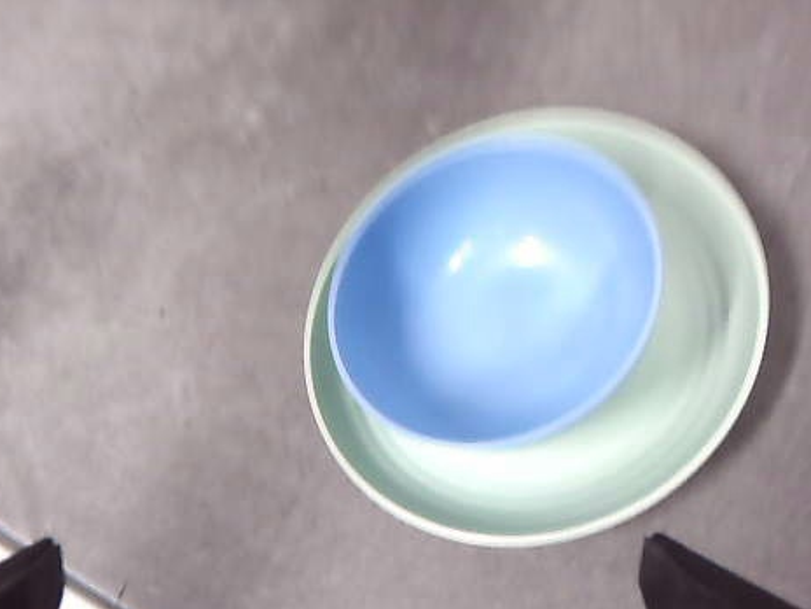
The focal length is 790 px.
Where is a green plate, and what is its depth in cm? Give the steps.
Location: (565, 487)
Opposite edges: (306, 327), (766, 327)
Size in the image = 766 − 306 = 460 px
True size ≈ 19.8 cm
Distance from the camera = focal length × true size ÷ size in the image = 790 × 19.8 ÷ 460 = 34.0 cm
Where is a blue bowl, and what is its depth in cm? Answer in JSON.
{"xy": [495, 294], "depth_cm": 37.6}
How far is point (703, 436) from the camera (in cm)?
29.6
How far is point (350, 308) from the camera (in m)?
0.350
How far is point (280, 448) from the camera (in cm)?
39.8
